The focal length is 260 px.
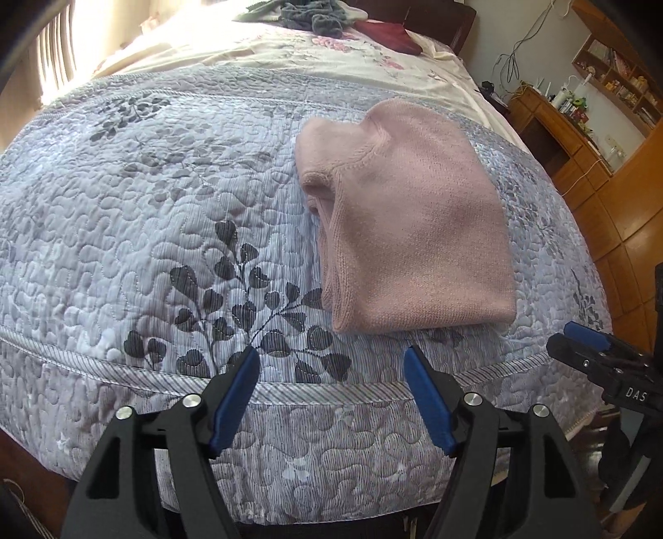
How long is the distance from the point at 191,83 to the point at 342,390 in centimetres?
60.5

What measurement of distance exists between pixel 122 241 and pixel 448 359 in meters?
0.344

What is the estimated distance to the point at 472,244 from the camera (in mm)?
228

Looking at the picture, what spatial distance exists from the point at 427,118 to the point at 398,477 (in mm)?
394

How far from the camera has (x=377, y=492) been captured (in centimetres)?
16.2

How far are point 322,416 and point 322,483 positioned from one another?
2.33 inches

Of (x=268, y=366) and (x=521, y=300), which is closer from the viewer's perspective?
(x=268, y=366)

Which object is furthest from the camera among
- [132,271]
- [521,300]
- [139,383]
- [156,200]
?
[521,300]

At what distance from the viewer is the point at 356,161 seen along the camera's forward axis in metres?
0.233

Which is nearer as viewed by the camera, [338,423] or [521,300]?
[338,423]

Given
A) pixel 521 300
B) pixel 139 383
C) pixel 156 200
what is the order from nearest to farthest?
pixel 139 383 → pixel 156 200 → pixel 521 300

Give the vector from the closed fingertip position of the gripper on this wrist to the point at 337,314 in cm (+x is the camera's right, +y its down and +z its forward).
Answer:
(0.5, -1.0, 6.2)

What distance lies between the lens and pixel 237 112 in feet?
1.108

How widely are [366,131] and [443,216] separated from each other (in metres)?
0.145

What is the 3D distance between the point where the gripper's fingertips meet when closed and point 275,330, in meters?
0.086

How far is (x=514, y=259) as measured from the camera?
12.16 inches

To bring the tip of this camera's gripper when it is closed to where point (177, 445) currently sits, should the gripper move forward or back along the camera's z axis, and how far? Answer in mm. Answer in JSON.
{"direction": "back", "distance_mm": 76}

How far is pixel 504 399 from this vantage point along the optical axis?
220 millimetres

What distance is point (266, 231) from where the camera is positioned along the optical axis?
0.238 m

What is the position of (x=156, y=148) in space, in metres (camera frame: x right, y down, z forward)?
(-0.240, -0.183, 0.252)

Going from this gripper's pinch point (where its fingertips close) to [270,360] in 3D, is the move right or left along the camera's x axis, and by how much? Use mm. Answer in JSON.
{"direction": "left", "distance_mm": 48}

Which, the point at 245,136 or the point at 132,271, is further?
the point at 245,136

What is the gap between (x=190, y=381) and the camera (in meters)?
0.165

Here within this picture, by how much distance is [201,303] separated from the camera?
191 mm

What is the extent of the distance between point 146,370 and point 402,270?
0.758ft

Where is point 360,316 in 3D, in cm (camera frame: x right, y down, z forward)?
(2.1, 2.4, 18.3)

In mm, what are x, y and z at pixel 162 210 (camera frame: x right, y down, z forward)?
(-170, -73, 209)
